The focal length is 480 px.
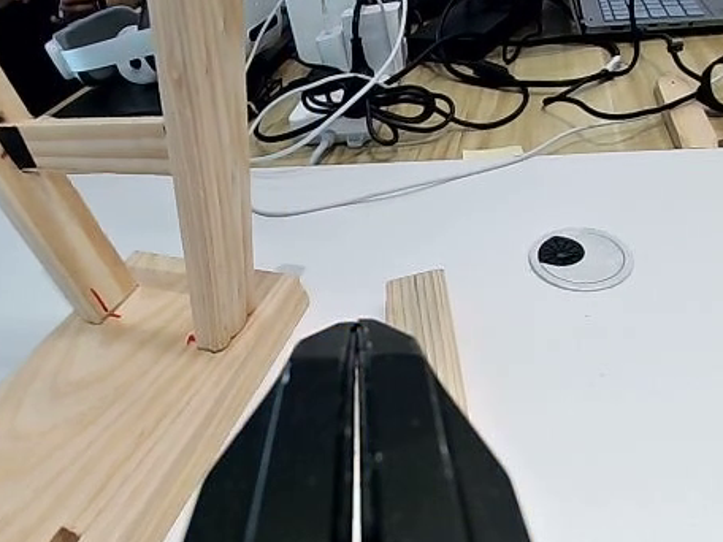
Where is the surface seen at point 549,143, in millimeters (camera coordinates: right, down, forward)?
(157, -106, 414)

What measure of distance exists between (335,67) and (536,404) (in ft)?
1.414

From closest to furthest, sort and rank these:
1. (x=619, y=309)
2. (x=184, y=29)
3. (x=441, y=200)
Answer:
(x=184, y=29) < (x=619, y=309) < (x=441, y=200)

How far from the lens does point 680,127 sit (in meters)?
0.390

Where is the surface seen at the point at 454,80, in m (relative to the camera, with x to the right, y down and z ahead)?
(0.104, -0.214, 0.560)

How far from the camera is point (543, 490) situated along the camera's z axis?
20.1cm

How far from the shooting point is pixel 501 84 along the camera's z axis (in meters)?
0.527

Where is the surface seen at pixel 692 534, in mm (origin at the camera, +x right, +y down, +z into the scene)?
(128, 102, 181)

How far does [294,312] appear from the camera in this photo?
0.293m

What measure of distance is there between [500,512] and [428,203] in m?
0.330

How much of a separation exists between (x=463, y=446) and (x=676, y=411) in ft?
0.677

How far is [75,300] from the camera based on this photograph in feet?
0.951

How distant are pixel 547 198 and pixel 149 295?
0.283 m

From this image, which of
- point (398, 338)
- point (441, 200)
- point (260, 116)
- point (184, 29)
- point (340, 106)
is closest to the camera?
point (398, 338)

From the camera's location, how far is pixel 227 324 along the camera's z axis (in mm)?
253

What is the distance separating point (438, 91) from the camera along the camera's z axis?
54.8cm

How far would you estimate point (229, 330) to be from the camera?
0.255 m

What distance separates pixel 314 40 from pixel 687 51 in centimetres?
38.4

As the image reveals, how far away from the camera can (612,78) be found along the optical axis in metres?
0.492

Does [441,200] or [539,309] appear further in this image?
[441,200]

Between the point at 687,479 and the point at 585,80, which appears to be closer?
the point at 687,479

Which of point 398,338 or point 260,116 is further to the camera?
point 260,116

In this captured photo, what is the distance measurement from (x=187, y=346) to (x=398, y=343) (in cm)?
20.9
